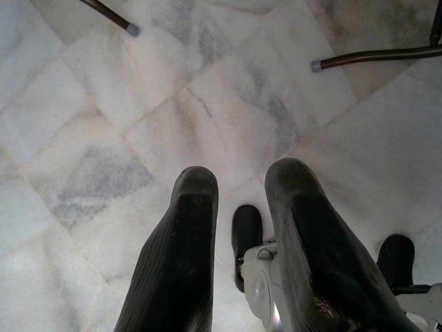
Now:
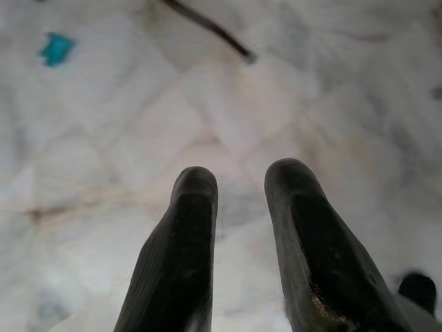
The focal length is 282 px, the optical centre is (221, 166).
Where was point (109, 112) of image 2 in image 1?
out of view
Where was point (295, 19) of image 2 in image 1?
out of view
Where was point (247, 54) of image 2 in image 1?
[132, 26]
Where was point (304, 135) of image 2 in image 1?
[186, 108]
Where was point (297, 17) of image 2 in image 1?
out of view
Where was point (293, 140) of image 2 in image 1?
[174, 112]
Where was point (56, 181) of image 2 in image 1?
out of view
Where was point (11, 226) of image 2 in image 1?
out of view
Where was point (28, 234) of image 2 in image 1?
out of view
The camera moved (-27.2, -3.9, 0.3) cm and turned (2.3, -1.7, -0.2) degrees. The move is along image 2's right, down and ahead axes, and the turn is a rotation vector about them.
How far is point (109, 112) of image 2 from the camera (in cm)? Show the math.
Same point in image 1: out of view, so can't triangulate
Depth by eye: about 76.8 cm
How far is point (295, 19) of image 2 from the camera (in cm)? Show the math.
Same point in image 1: out of view, so can't triangulate
Depth by eye: about 78.4 cm
